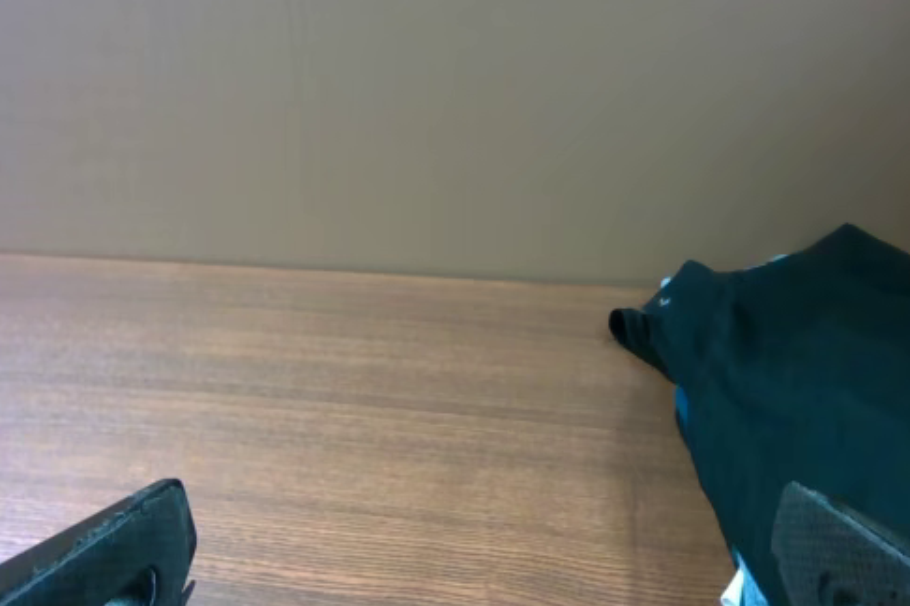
The axial distance from the jaws to the black fabric at 884,391 is 9.6 in.
The TCP must translate sideways to align with the black fabric at 884,391, by 9.4 in to the right.
